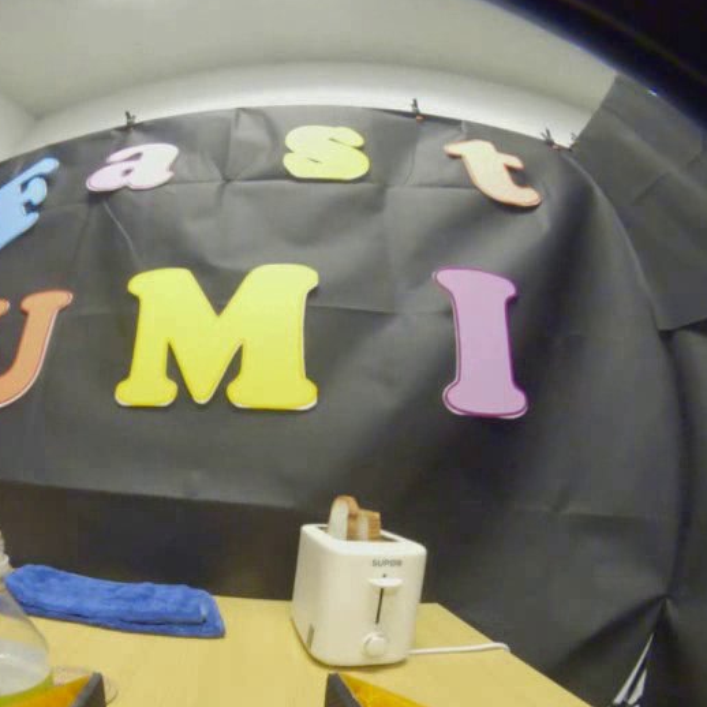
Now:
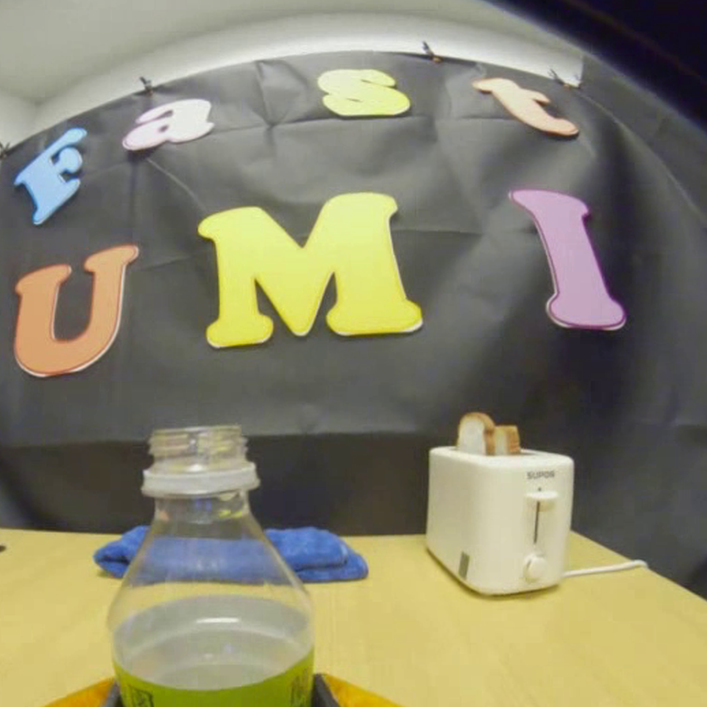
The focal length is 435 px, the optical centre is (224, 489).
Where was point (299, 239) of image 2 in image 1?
[217, 307]
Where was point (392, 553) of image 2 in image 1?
[256, 616]
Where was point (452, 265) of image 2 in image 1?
[358, 345]
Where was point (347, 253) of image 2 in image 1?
[259, 325]
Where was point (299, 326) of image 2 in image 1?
[200, 394]
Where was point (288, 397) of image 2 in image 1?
[179, 462]
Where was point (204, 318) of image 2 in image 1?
[116, 375]
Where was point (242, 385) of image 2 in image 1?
[139, 445]
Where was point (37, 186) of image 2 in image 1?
[0, 212]
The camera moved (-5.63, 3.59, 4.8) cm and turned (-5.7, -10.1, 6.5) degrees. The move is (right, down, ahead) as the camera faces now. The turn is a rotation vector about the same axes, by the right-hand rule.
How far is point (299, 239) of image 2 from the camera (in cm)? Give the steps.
Same point in image 1: (217, 307)
Lens distortion: too large to triangulate
Estimated depth ~ 56.8 cm
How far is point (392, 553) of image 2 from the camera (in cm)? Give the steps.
Same point in image 1: (256, 616)
Lens distortion: too large to triangulate
Estimated depth ~ 55.2 cm
